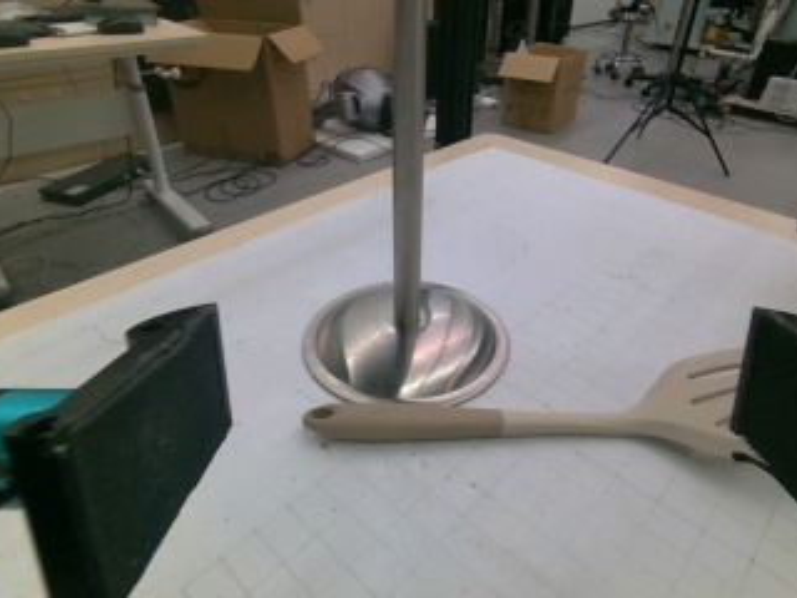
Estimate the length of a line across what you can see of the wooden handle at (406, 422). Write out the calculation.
Physical size ≈ 11.5 cm
Edges: (305, 422), (501, 422)
Size in the image = 501 − 305 = 196 px
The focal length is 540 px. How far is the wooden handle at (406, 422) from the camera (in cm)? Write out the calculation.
Depth = focal length × physical size / size in the image = 540 × 11.5 / 196 = 31.7 cm
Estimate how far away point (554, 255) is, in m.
0.50
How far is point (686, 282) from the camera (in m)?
0.47
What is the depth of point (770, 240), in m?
0.55
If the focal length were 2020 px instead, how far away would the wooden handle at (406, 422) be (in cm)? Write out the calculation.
Depth = focal length × physical size / size in the image = 2020 × 11.5 / 196 = 118.5 cm
